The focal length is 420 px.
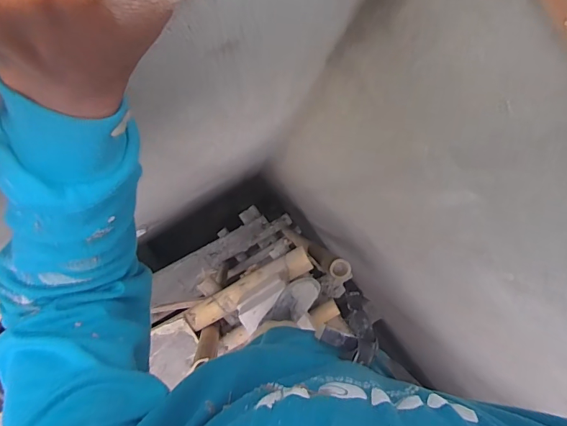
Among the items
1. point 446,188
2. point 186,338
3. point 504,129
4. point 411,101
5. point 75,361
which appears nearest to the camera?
point 75,361

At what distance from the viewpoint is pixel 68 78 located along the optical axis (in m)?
0.17

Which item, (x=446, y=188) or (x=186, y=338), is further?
(x=186, y=338)

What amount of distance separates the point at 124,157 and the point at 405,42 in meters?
0.38

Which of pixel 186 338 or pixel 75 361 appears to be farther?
pixel 186 338

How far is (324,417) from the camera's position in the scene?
270 mm

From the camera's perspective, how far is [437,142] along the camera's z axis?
1.948 feet

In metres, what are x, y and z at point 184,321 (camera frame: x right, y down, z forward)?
(-0.362, 0.396, 1.524)

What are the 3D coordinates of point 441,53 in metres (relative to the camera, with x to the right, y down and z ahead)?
(0.167, -0.169, 0.442)

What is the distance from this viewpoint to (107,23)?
0.457 ft

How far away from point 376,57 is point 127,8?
0.47 m

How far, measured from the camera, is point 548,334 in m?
0.70

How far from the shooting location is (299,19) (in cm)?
41.4

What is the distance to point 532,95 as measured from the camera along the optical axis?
14.28 inches

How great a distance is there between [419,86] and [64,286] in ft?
1.49

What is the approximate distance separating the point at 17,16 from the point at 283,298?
127.1cm

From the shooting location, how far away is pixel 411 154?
26.75 inches

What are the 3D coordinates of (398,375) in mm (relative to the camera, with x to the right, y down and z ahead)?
(160, 226, 580)

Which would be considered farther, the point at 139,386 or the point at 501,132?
the point at 501,132

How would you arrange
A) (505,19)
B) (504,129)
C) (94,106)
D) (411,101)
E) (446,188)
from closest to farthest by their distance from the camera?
1. (94,106)
2. (505,19)
3. (504,129)
4. (411,101)
5. (446,188)

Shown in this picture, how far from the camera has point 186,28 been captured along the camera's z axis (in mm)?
305

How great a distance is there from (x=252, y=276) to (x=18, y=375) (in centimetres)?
132.6

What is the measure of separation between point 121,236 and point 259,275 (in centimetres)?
130.3
